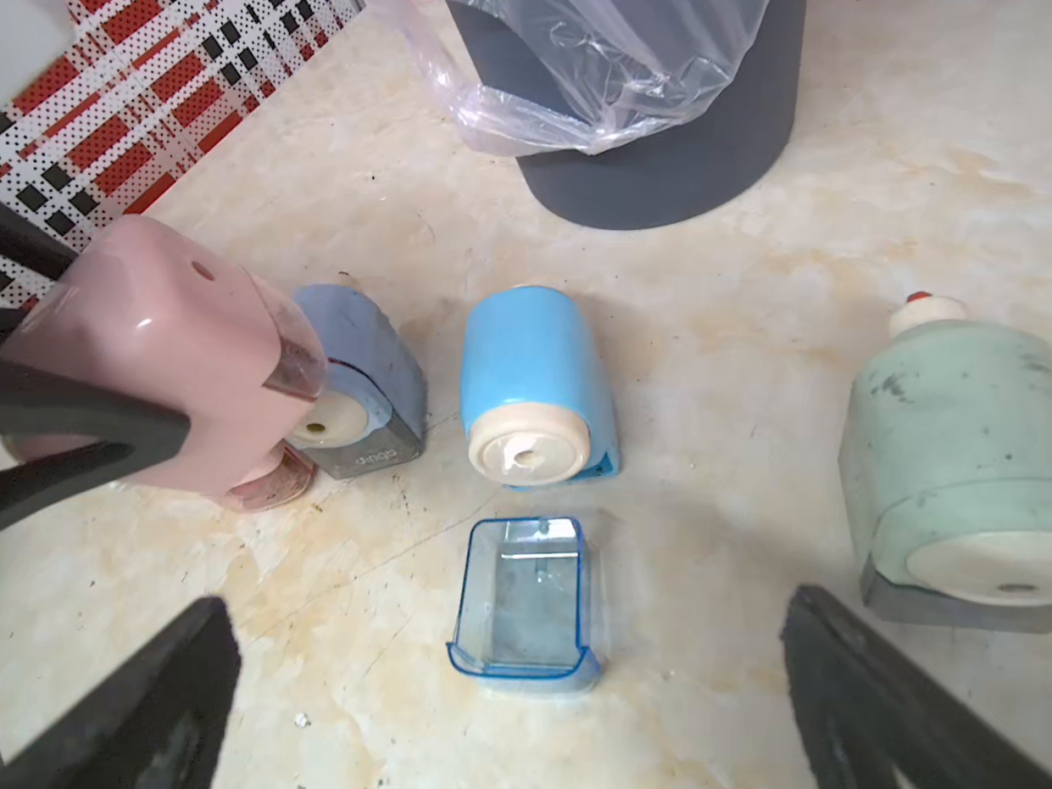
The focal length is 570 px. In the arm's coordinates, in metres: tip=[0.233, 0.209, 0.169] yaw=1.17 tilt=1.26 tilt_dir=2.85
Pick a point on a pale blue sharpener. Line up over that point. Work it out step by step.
Pale blue sharpener: pixel (539, 419)
Where the gripper would land: (650, 786)
Error right in the picture ≈ -0.014 m
Error up in the picture ≈ 0.096 m
Picture right, in the arm's axes = (cos(yaw), sin(yaw)) = (cos(1.17), sin(1.17)) = (0.390, 0.921)
Picture up, in the arm's axes = (-sin(yaw), cos(yaw)) = (-0.921, 0.390)
Move = error right × picture right + error up × picture up = -0.014 × (0.390, 0.921) + 0.096 × (-0.921, 0.390) = (-0.094, 0.025) m
New position = tip + move = (0.233, 0.209) + (-0.094, 0.025) = (0.139, 0.234) m
Distance to move = √((-0.094)² + 0.025²) = 0.097 m
Lined up to begin with (within 0.02 m)? 0.097 ≥ 0.02, so no
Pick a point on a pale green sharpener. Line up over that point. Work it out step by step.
Pale green sharpener: pixel (992, 532)
Where the gripper would land: (650, 786)
Error right in the picture ≈ 0.106 m
Error up in the picture ≈ 0.035 m
Picture right, in the arm's axes = (cos(yaw), sin(yaw)) = (cos(1.17), sin(1.17)) = (0.390, 0.921)
Picture up, in the arm's axes = (-sin(yaw), cos(yaw)) = (-0.921, 0.390)
Move = error right × picture right + error up × picture up = 0.106 × (0.390, 0.921) + 0.035 × (-0.921, 0.390) = (0.009, 0.111) m
New position = tip + move = (0.233, 0.209) + (0.009, 0.111) = (0.242, 0.320) m
Distance to move = √(0.009² + 0.111²) = 0.111 m
Lined up to begin with (within 0.02 m)? 0.111 ≥ 0.02, so no
